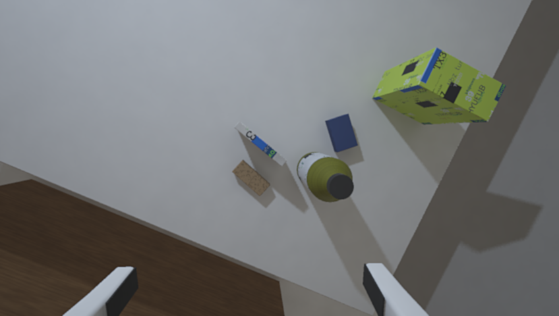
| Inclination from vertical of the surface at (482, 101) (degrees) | 90 |
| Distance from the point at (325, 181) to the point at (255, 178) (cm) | 15 |
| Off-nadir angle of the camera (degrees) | 7 |
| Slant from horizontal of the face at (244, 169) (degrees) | 0 |
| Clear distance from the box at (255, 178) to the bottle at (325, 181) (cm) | 5 |
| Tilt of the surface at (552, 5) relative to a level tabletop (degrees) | 90 |
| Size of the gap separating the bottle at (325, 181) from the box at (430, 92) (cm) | 13 |
